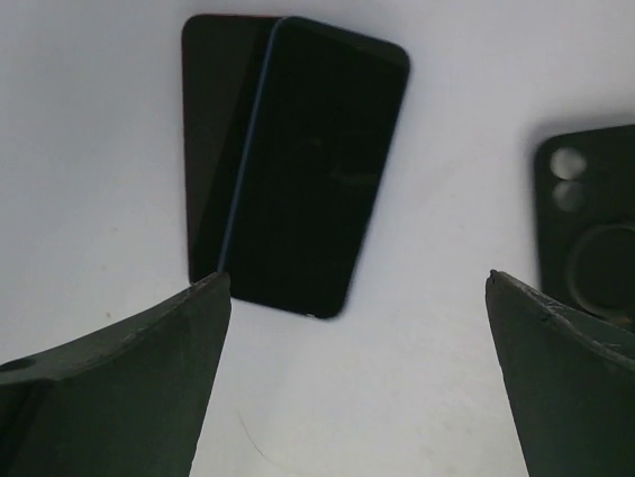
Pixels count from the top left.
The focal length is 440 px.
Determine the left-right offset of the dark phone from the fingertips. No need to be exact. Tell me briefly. From here, 0.03 metres left.
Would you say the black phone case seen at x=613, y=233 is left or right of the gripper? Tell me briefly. The black phone case? right.
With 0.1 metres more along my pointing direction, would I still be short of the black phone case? no
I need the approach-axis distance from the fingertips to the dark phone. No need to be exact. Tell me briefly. About 0.09 metres along the axis.
